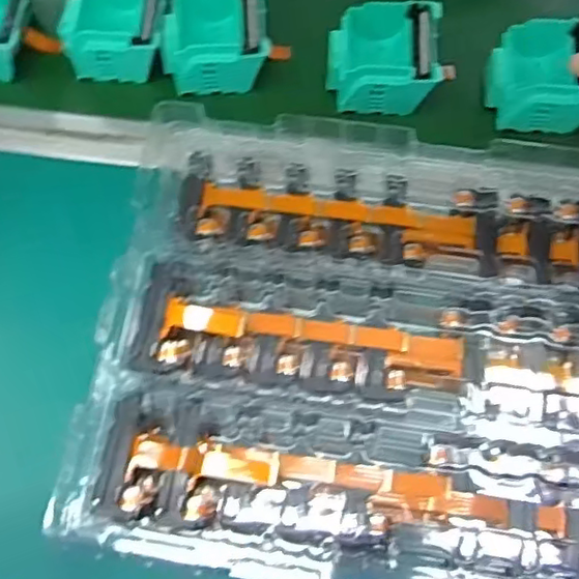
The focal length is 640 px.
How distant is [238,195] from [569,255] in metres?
0.220

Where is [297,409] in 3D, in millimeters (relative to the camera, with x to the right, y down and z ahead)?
(5, 70, 369)

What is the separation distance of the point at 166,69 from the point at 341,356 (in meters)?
0.274

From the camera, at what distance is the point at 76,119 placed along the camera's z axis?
0.523m

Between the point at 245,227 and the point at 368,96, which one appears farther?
the point at 368,96

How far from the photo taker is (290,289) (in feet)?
1.300

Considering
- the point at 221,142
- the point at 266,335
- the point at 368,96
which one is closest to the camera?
the point at 266,335

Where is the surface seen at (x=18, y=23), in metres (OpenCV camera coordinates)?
(-0.202, -0.198, 0.516)

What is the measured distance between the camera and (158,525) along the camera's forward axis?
0.336 m

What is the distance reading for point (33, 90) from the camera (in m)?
0.538

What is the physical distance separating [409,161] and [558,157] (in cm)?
9.5

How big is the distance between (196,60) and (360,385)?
0.282 m

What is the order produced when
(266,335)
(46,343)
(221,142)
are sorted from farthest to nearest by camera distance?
(46,343) > (221,142) > (266,335)

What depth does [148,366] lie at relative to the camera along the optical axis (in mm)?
374

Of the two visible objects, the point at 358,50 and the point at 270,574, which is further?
the point at 358,50

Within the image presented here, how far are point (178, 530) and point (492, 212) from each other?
0.890 ft

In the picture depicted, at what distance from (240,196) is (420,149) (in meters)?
0.121

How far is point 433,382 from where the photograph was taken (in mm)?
375

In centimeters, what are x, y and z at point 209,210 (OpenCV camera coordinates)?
(-5.2, -5.1, 43.3)

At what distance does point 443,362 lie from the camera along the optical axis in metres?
0.379

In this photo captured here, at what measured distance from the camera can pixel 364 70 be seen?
0.484 metres

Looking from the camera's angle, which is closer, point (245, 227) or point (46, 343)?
point (245, 227)

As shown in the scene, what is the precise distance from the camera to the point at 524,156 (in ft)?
1.354
